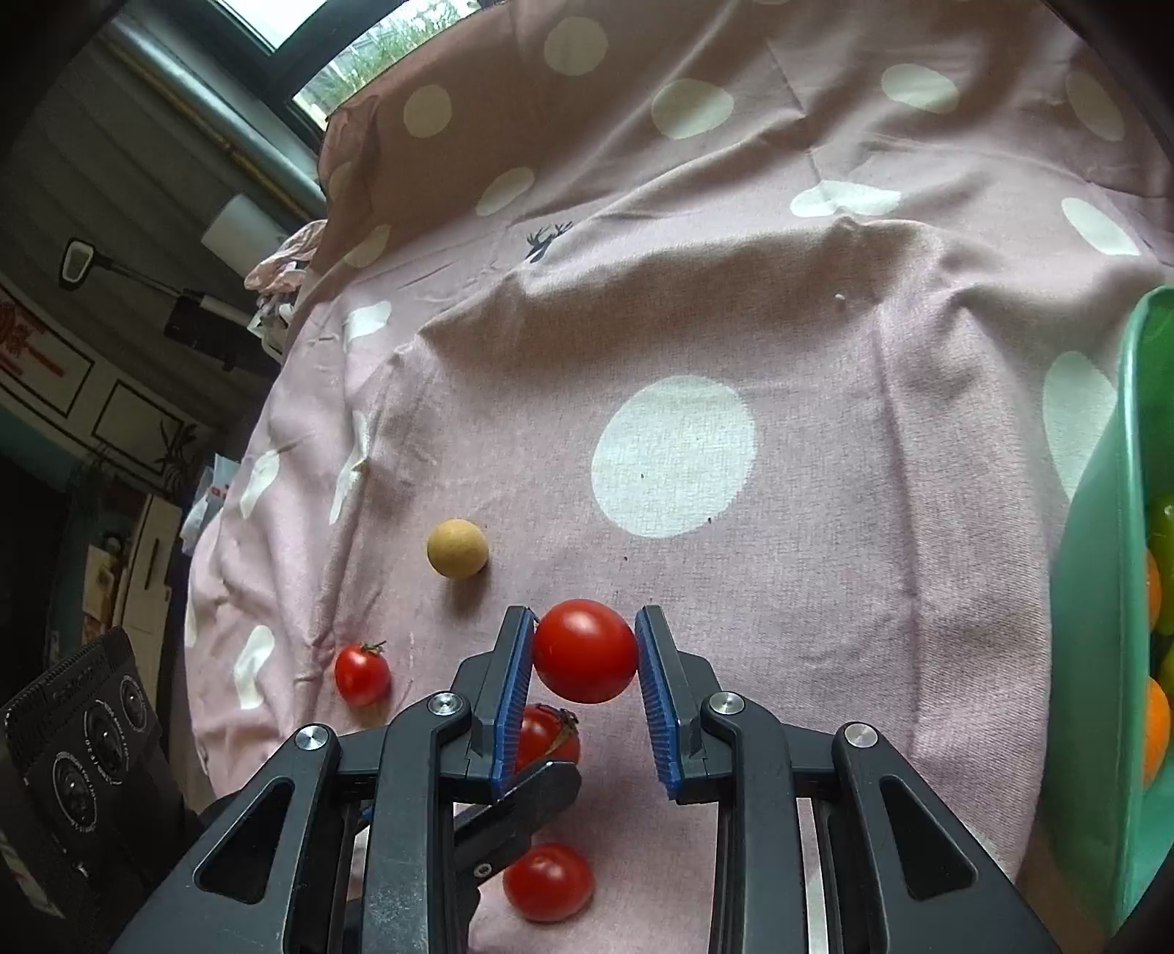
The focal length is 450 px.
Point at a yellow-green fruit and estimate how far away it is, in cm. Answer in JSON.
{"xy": [458, 548], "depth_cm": 18.3}
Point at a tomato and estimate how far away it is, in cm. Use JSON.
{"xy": [585, 647], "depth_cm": 11.6}
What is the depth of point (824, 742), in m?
0.072
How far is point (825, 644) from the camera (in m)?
0.118
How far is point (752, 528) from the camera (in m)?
0.149
